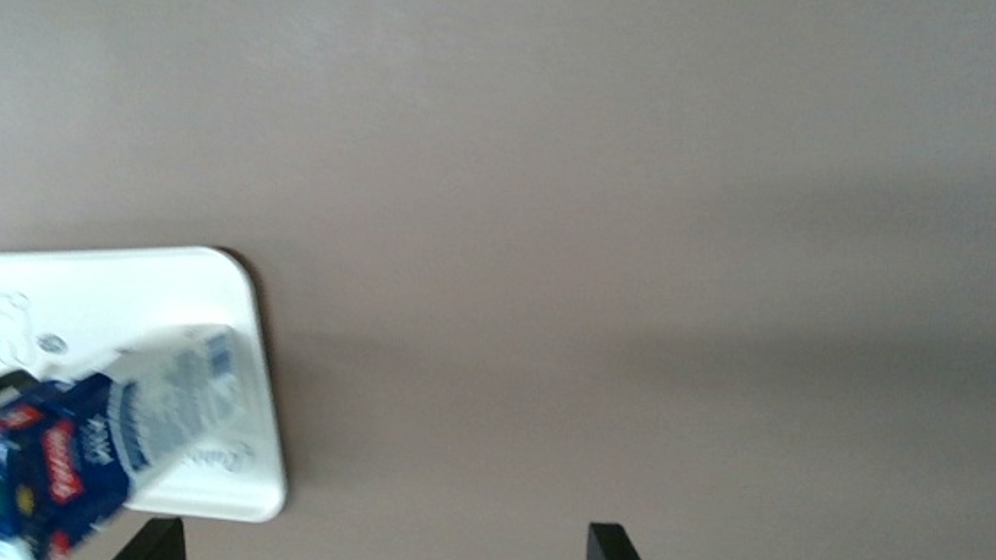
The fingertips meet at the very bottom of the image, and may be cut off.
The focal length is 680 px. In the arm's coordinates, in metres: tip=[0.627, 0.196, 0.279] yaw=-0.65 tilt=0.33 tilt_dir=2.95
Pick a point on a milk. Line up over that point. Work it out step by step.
Milk: pixel (64, 458)
Going straight down, the gripper lands at: (548, 275)
Error right in the picture ≈ -0.241 m
Error up in the picture ≈ -0.081 m
Picture right, in the arm's axes = (cos(yaw), sin(yaw)) = (cos(-0.65), sin(-0.65)) = (0.796, -0.605)
Picture up, in the arm's axes = (-sin(yaw), cos(yaw)) = (0.605, 0.796)
Move = error right × picture right + error up × picture up = -0.241 × (0.796, -0.605) + (-0.081) × (0.605, 0.796) = (-0.241, 0.081) m
Goal = tip + move = (0.627, 0.196) + (-0.241, 0.081) = (0.386, 0.277) m
Distance to move = √((-0.241)² + 0.081²) = 0.254 m
Already lined up (within 0.02 m)? 0.254 ≥ 0.02, so no
